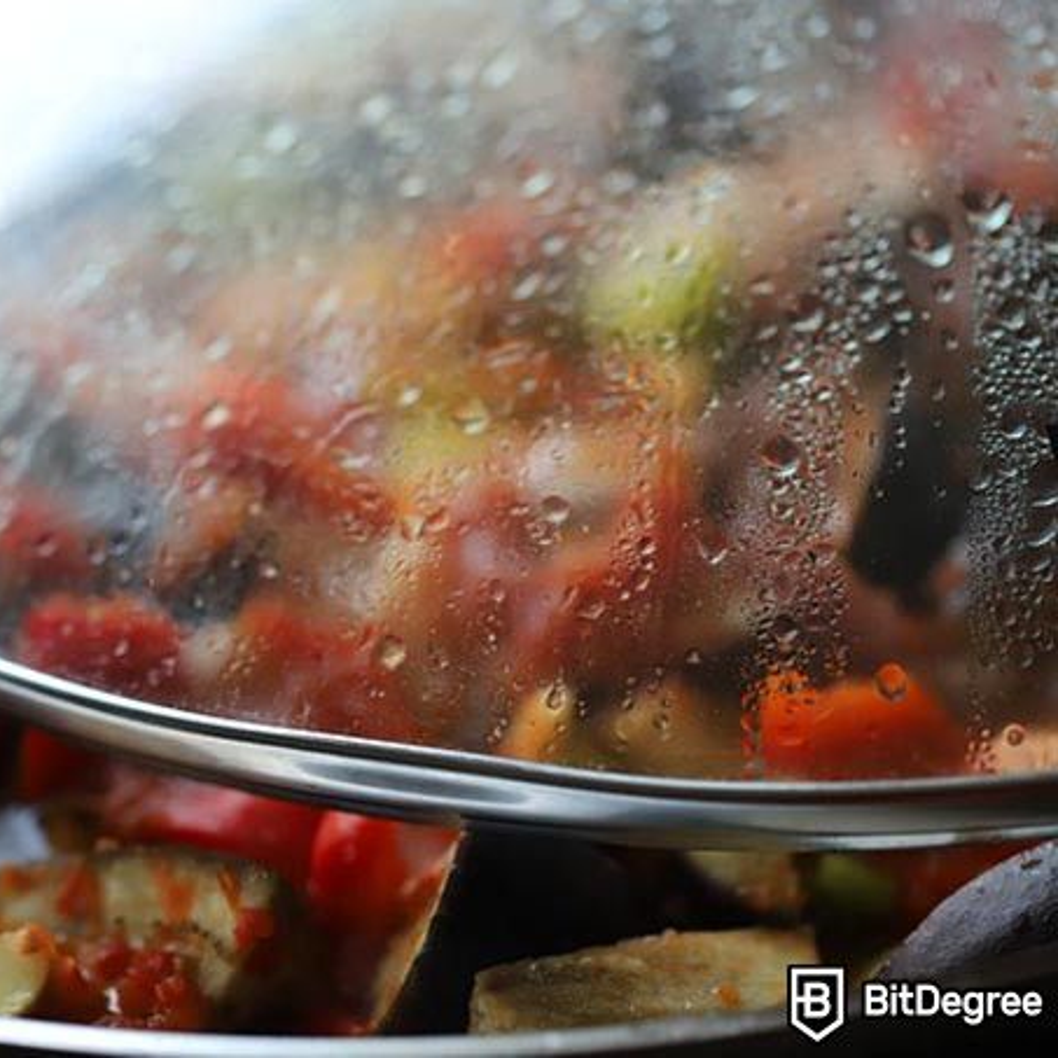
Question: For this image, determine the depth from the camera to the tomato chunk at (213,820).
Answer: Approximately 32.9 centimetres

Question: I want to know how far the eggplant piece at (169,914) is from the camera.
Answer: Approximately 32.0 centimetres

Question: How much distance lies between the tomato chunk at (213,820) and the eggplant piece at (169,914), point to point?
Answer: Approximately 1.4 centimetres

